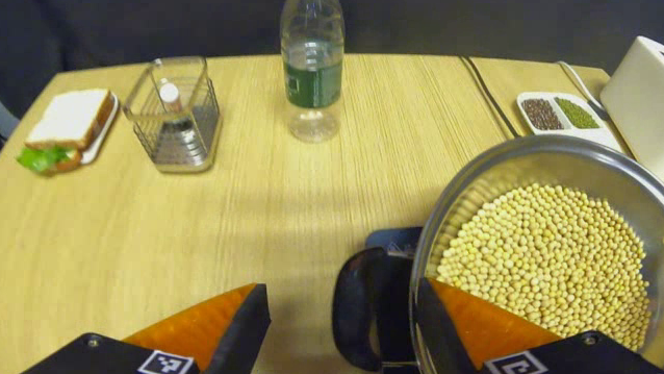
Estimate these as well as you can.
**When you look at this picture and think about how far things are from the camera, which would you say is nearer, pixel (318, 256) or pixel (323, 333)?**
That's pixel (323, 333).

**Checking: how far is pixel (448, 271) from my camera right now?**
I'd estimate 222 millimetres.

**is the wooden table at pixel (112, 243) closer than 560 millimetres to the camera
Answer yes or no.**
yes

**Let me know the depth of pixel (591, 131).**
The camera is 368 millimetres from pixel (591, 131).

